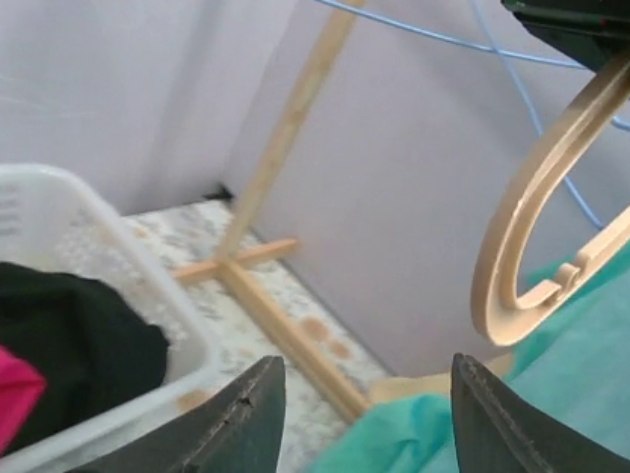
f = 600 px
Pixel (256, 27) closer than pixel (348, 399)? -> no
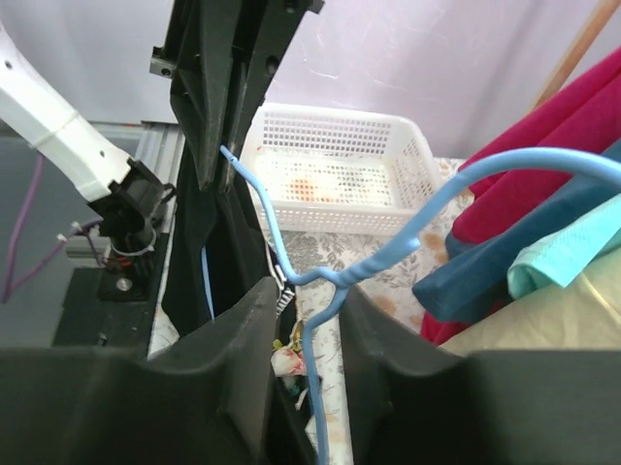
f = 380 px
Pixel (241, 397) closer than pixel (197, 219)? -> yes
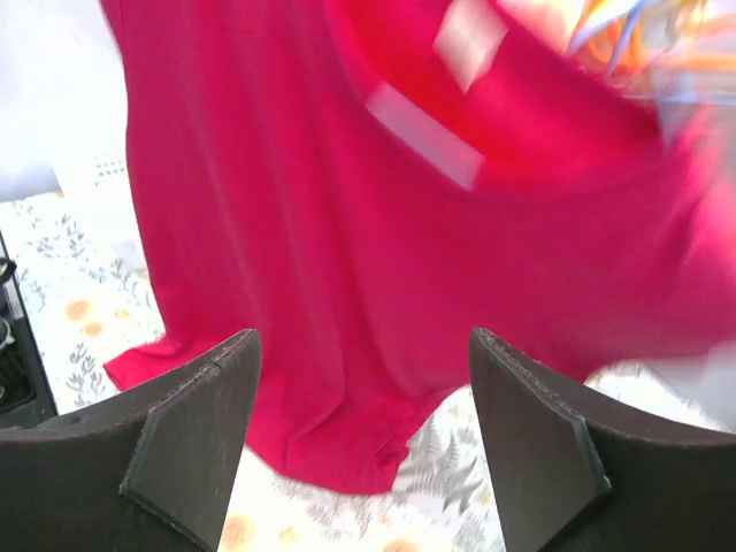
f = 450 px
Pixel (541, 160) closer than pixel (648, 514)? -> no
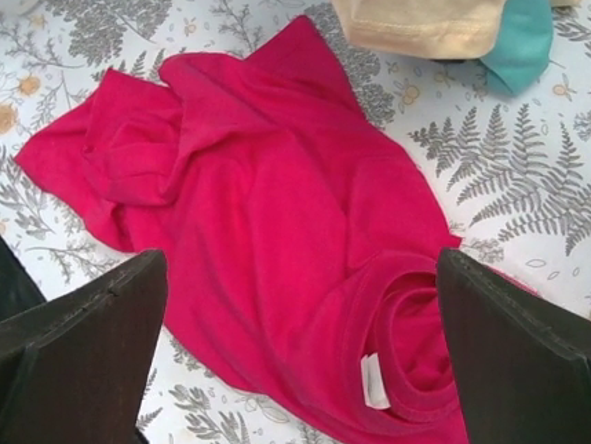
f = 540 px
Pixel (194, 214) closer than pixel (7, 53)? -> yes
